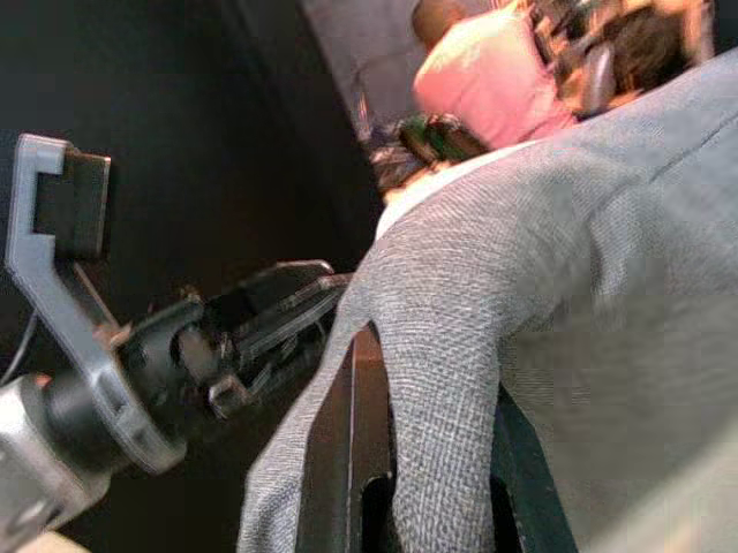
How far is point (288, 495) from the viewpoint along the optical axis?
0.304 feet

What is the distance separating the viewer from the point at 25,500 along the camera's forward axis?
17.0cm

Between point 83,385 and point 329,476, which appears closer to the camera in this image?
point 329,476

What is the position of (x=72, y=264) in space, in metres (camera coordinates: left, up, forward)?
(0.109, 0.002, 0.170)

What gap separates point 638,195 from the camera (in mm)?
114

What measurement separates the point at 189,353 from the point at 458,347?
0.416ft

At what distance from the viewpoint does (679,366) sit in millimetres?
118

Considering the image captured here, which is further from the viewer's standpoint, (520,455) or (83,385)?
(83,385)

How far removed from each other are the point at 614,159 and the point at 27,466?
214 mm

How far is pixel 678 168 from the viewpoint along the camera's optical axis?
121 millimetres

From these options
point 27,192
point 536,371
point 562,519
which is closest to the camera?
point 562,519

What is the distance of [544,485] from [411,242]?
48mm

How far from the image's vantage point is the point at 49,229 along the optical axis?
0.523 feet

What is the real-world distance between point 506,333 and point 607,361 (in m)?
0.053

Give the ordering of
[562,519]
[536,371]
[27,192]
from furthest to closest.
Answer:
[27,192] > [536,371] > [562,519]

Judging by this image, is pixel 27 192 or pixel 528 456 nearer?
pixel 528 456

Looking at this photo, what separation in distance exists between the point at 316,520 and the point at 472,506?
0.069ft

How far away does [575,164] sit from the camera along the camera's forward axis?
0.371 ft

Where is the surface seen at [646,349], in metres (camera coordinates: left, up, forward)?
(-0.070, -0.020, 0.118)

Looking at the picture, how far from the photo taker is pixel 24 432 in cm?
16.4

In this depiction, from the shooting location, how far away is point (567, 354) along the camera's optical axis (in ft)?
0.366

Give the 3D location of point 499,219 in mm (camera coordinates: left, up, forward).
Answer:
(-26, 10, 93)

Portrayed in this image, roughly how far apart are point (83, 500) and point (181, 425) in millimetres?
52
